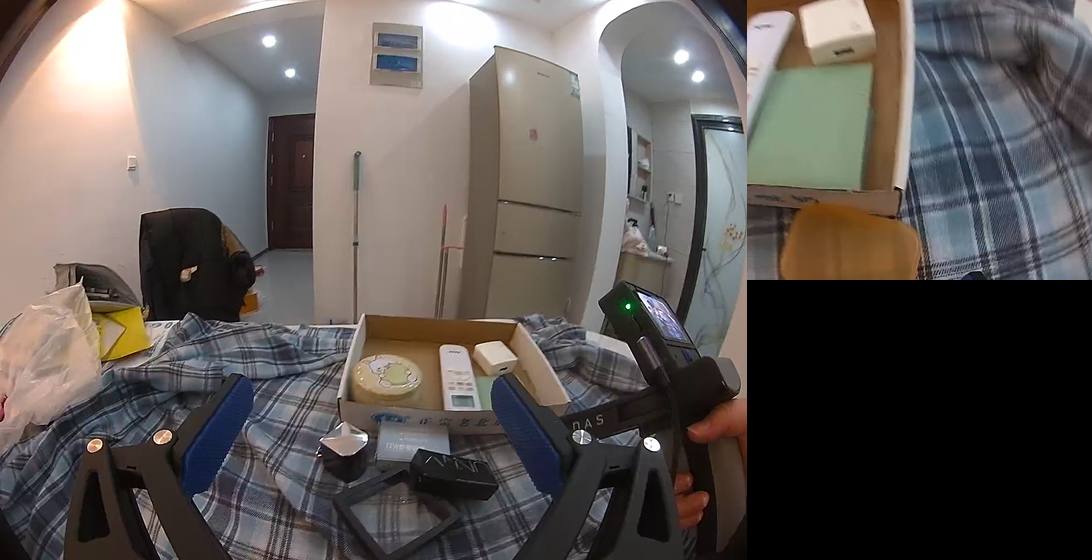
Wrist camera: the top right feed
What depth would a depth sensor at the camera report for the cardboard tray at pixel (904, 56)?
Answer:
6.1 inches.
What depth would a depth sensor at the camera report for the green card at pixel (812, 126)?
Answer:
6.5 inches.
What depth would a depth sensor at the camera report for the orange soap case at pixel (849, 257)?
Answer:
4.8 inches.
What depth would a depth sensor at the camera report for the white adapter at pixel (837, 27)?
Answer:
7.4 inches.
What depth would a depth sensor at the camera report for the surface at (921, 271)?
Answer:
5.4 inches.
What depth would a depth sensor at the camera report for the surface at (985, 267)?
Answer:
5.5 inches.
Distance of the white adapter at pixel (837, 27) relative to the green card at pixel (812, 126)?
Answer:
2.8 inches.
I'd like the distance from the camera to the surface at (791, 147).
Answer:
6.2 inches.
